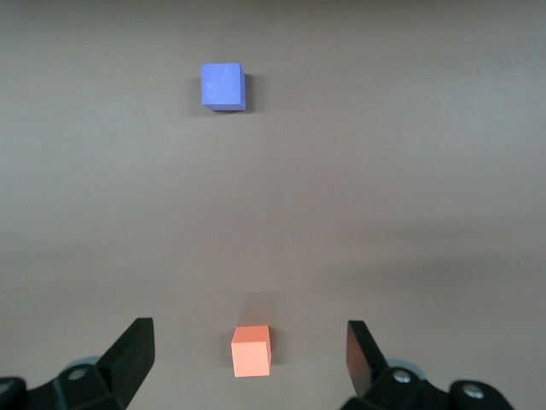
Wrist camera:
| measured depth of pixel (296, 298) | 23.9 inches |
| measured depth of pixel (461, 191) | 22.5 inches |
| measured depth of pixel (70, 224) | 23.6 inches |
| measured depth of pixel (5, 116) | 22.6 inches |
